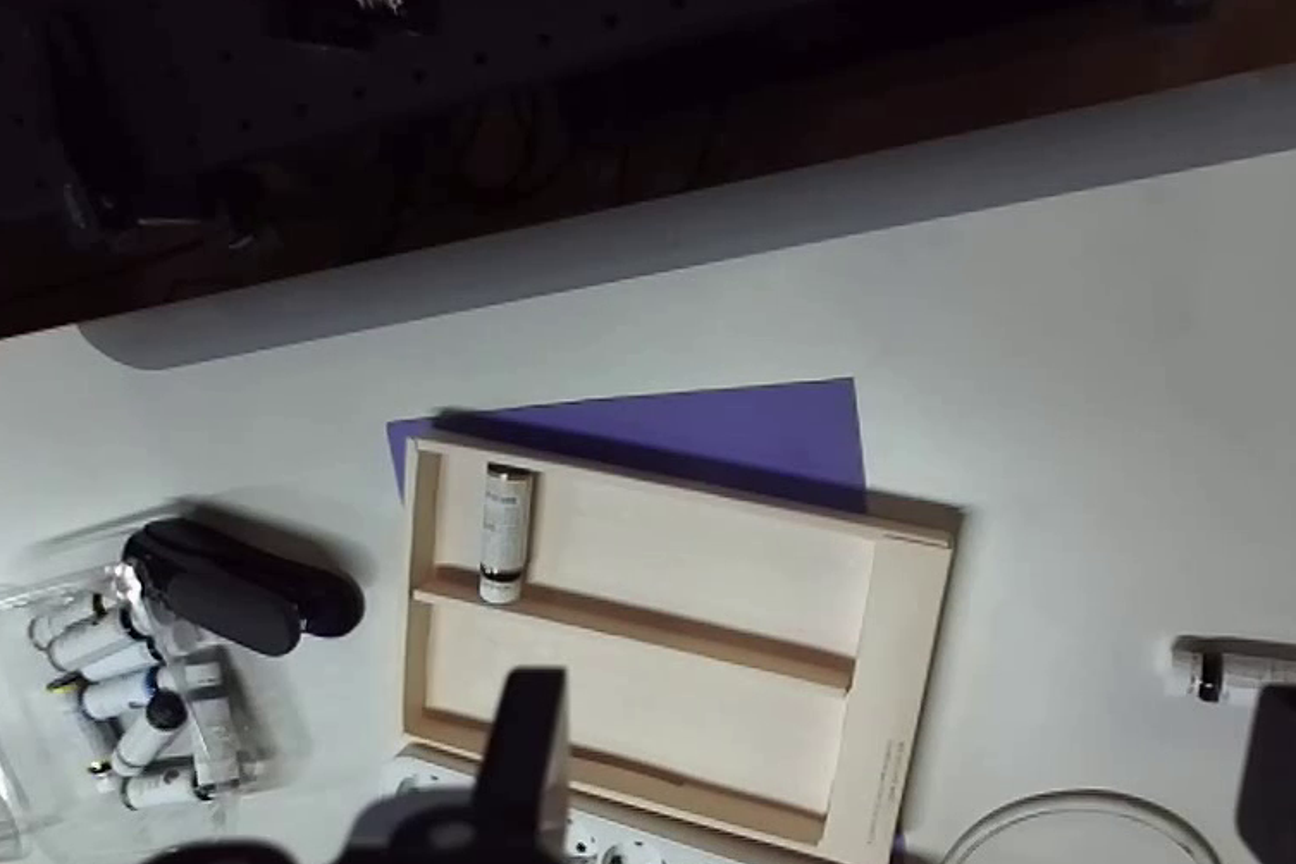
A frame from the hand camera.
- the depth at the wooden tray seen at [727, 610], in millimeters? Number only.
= 665
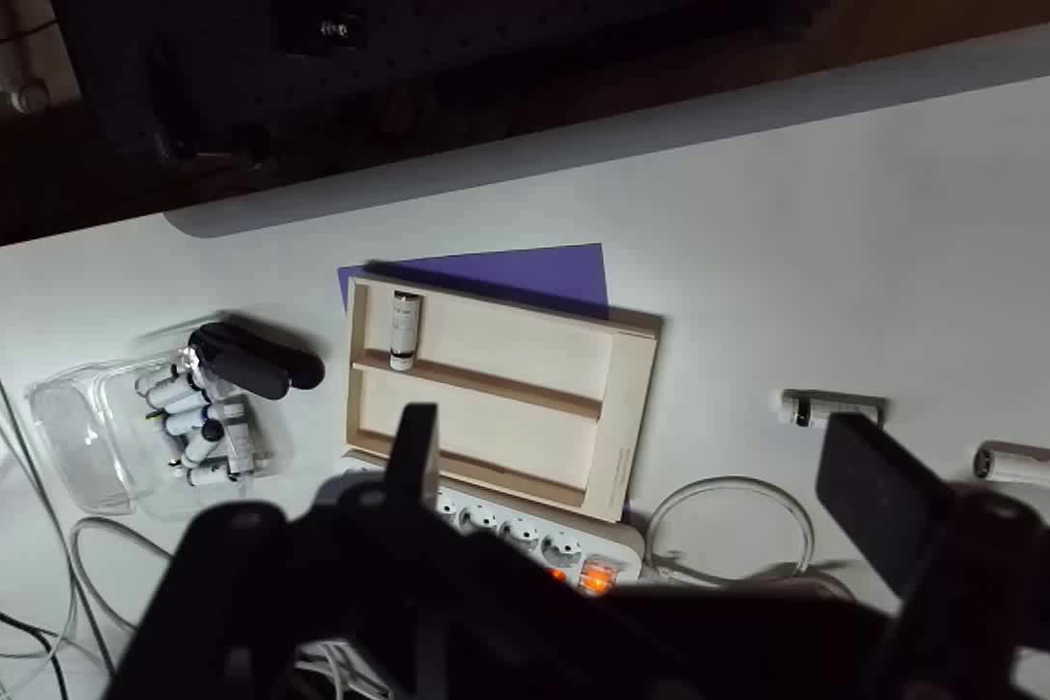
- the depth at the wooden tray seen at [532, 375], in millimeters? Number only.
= 664
